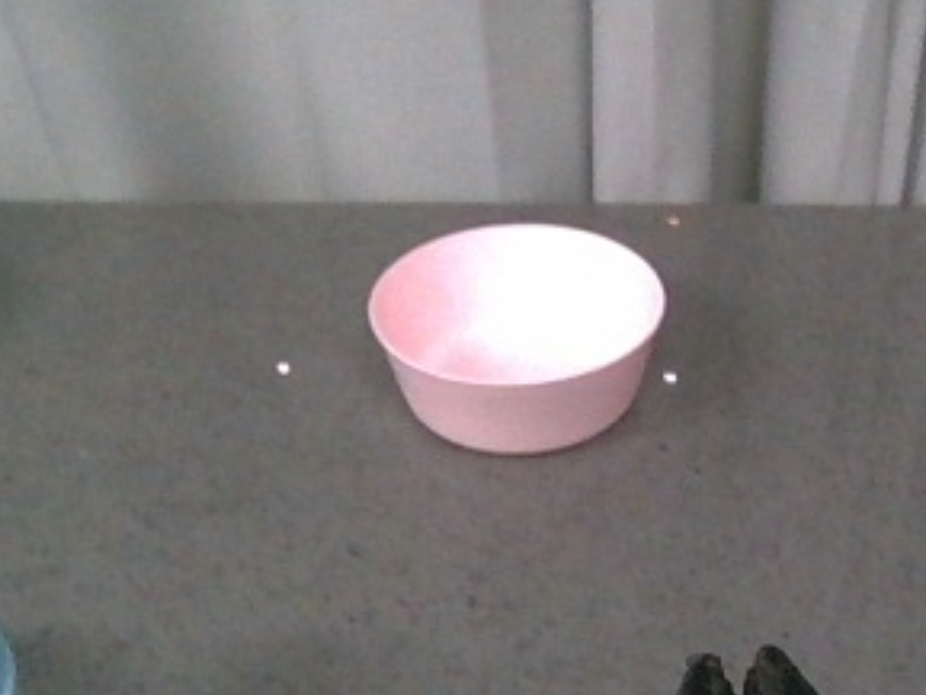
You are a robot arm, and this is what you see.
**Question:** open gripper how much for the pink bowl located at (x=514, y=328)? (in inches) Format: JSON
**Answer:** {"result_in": 4}

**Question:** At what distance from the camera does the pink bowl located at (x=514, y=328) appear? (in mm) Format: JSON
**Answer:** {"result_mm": 574}

